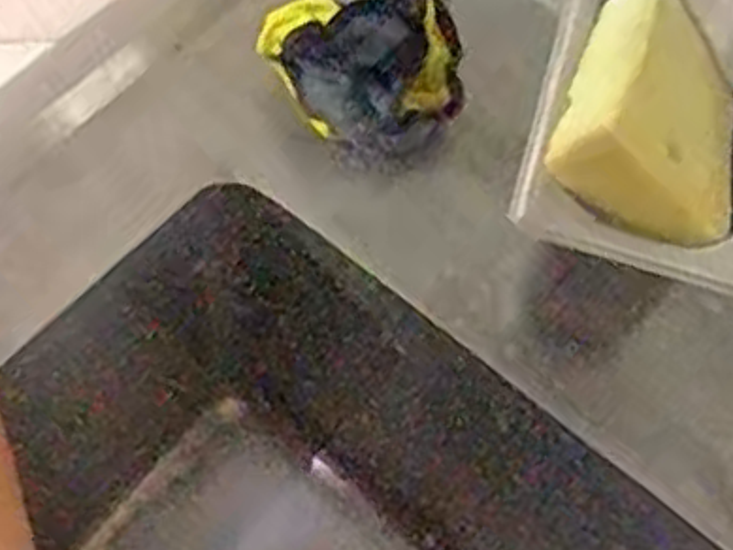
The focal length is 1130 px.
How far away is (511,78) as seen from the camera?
0.714 m

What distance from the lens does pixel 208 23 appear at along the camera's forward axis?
0.719 metres

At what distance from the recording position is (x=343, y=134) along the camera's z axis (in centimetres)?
64.8

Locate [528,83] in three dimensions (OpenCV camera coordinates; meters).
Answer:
(0.100, -0.118, 0.709)

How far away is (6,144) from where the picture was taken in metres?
0.719

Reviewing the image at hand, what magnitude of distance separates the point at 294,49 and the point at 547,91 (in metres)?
0.193

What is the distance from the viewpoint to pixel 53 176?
28.43 inches

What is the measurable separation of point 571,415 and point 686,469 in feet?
0.207

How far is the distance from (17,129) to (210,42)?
5.29 inches

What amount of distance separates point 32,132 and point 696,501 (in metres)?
0.455

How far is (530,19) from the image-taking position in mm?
708

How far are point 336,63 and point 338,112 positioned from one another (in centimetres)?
2.7

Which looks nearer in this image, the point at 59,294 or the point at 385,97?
the point at 385,97

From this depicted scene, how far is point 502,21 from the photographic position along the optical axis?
28.11 inches

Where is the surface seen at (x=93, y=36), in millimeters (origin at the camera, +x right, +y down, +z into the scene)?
(-173, -150, 715)

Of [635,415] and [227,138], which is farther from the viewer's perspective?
[227,138]

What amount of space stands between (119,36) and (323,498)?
1.238 feet

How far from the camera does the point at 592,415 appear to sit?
0.593 metres

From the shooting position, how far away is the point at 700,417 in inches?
23.43

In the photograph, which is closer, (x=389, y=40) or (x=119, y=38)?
(x=389, y=40)

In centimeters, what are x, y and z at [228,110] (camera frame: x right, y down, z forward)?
(-8.6, -10.3, 71.1)
